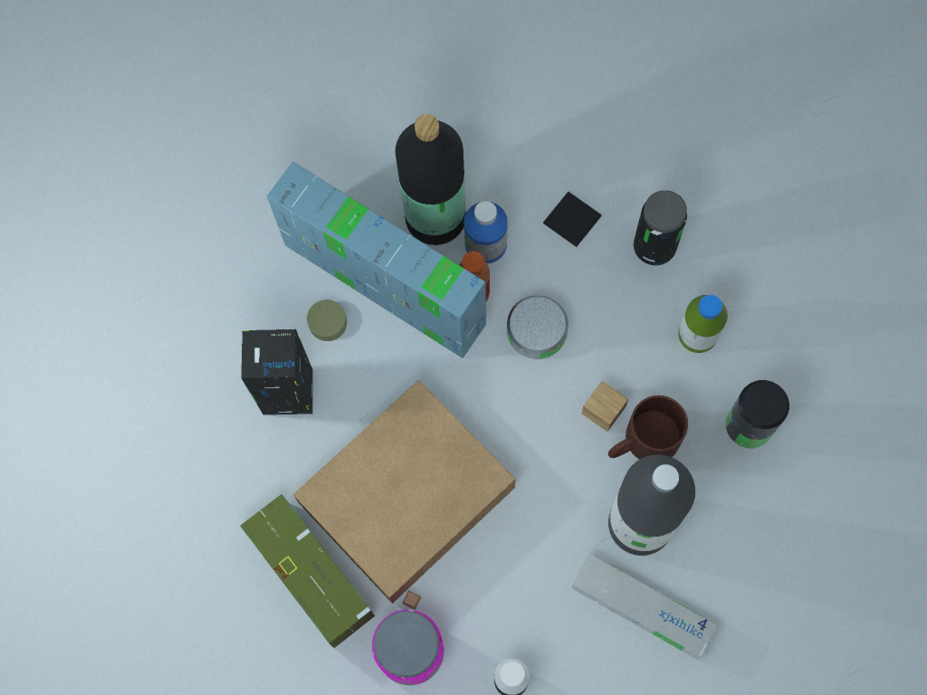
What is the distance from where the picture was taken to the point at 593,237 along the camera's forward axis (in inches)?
85.76

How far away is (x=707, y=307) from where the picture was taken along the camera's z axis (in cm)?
201.1

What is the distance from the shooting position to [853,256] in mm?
2163

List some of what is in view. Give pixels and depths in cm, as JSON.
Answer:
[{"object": "jar", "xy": [660, 227], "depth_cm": 202.9}, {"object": "tile", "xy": [572, 219], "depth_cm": 218.1}]

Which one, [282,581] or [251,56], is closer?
[282,581]

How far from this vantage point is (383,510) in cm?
200.8

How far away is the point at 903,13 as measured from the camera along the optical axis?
2.270 meters

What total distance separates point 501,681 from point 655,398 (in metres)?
0.429

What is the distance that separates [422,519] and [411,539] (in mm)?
30

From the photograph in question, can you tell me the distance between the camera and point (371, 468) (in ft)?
6.643

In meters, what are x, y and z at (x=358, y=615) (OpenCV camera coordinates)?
(-0.136, 0.346, 1.968)

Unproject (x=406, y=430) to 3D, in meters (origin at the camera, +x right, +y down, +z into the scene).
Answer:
(-0.077, 0.111, 2.039)

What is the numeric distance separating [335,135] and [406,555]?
0.639 m

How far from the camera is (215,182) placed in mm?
2213

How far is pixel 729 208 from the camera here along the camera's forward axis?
2187mm

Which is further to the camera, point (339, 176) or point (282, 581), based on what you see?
point (339, 176)

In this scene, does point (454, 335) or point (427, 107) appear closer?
point (454, 335)

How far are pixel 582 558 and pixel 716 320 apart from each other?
1.199 ft
